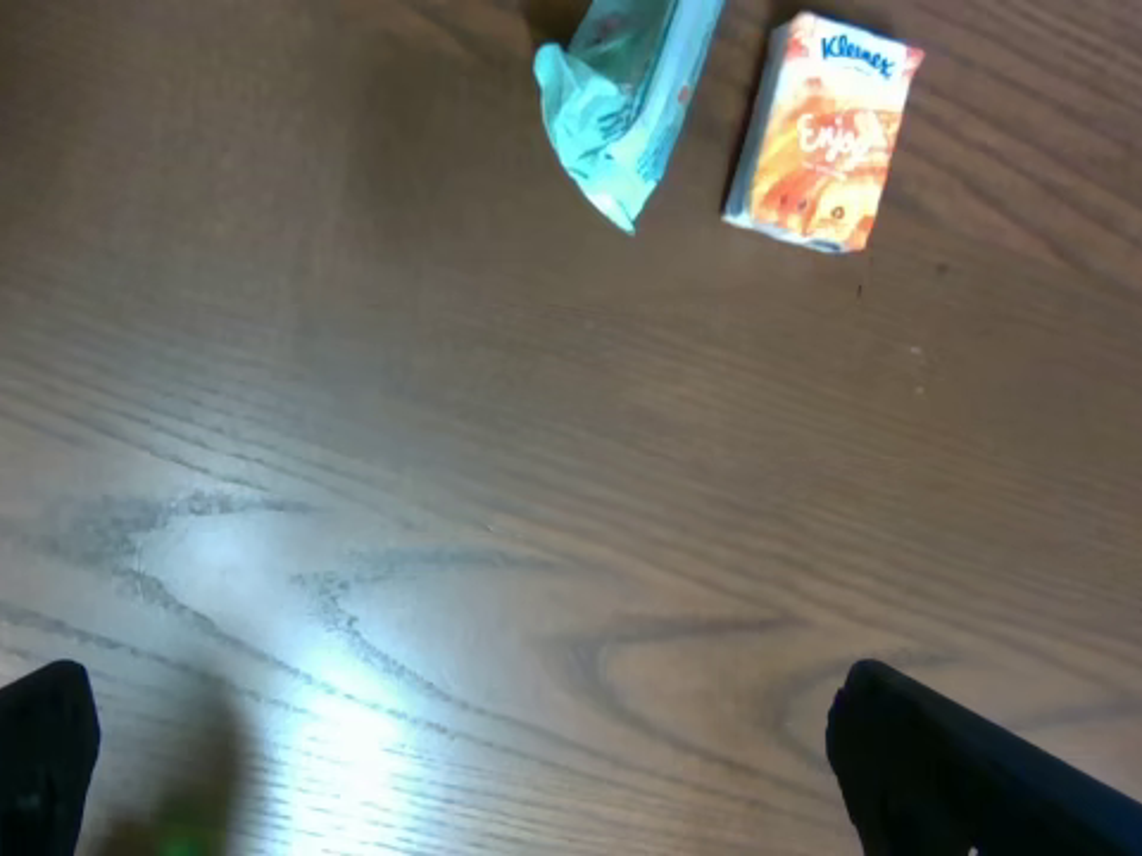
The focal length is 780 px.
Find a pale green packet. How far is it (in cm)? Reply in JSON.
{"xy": [622, 79], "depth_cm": 26.4}
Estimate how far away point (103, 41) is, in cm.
27.1
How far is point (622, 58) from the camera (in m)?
0.266
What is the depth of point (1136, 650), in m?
0.371
